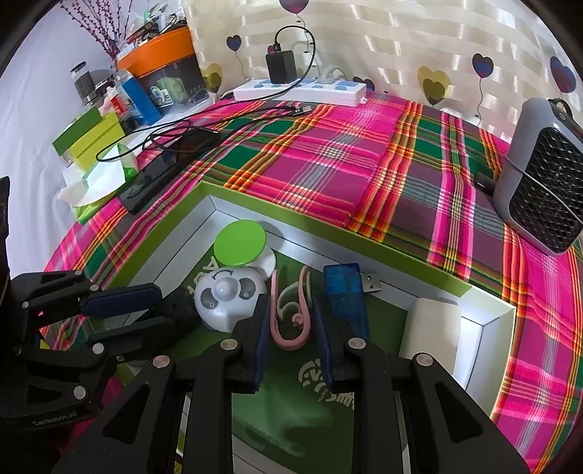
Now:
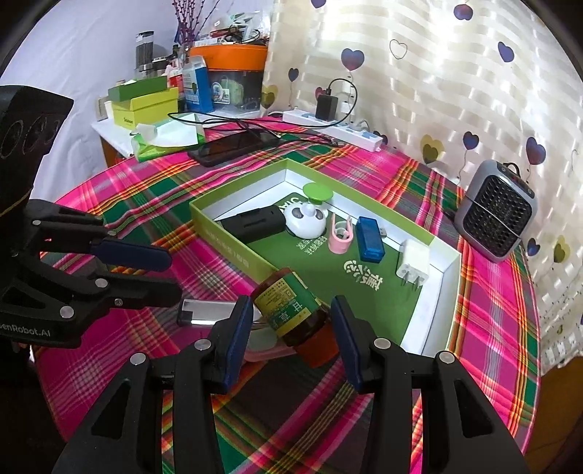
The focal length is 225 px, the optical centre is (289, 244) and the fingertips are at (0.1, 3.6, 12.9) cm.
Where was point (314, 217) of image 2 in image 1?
[237, 299]
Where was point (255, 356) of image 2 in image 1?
out of view
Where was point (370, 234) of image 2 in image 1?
[344, 299]
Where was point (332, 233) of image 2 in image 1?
[272, 323]
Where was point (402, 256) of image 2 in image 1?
[409, 322]
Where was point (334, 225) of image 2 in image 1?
[277, 303]
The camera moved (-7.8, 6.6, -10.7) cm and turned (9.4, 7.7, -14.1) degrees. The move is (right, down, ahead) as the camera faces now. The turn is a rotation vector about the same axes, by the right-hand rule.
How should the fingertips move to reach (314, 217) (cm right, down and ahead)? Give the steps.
Match in image 1: (237, 299)
Lens distortion: small
Without the rotation = (237, 299) rotated by (-9.4, -7.7, 14.1) degrees = (182, 323)
Parallax in x = 182 - 314 = -132 px
Pixels from centre = 182 - 289 = -107 px
Depth = (focal length * move right - pixels from centre * move ahead) / parallax = (225 * (-7.8) - (-107) * (-10.7)) / (-132) = (-1755 - 1144.9) / (-132) = -2899.9 / (-132) = 22.0 cm
Right of the camera = (x - centre x) * depth / focal length = (314 - 289) * 22.0 / 225 = 2.4 cm
Down from the camera = (y - centre y) * depth / focal length = (217 - 244) * 22.0 / 225 = -2.6 cm
Offset = (right, down, depth) - fingertips = (2.4, -2.6, 22.0) - (0.1, 3.6, 12.9) = (2.3, -6.2, 9.1) cm
If I closed now, would that point be between the fingertips? no
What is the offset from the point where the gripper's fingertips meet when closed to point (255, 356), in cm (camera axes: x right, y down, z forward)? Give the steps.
Match in image 1: out of view, so can't triangulate
Estimated depth: about 12.5 cm
Right of the camera: about -2.1 cm
Down from the camera: about 6.9 cm
Offset = (right, down, depth) - fingertips = (-2.1, 6.9, 12.5) - (0.1, 3.6, 12.9) = (-2.2, 3.3, -0.4) cm
If I closed now, would that point be between the fingertips? no
